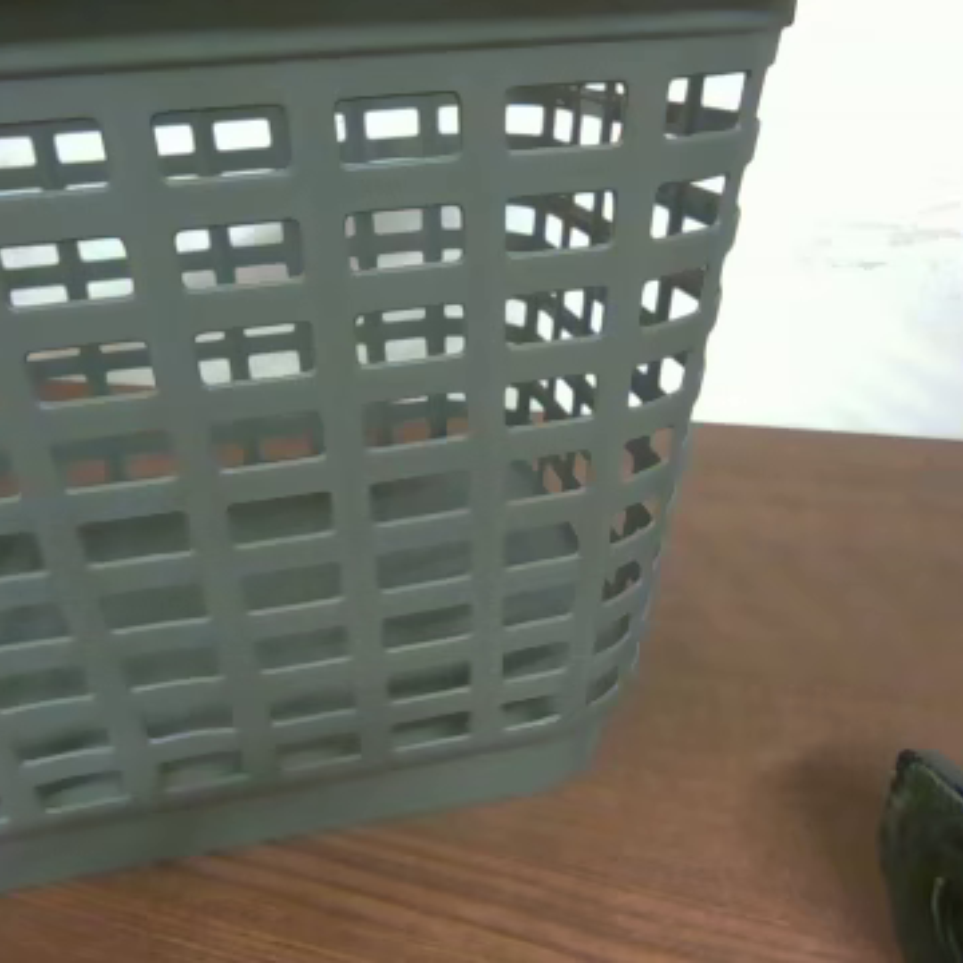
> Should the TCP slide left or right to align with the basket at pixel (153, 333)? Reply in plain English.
Left.
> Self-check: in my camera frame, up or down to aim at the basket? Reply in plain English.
Needs to go up.
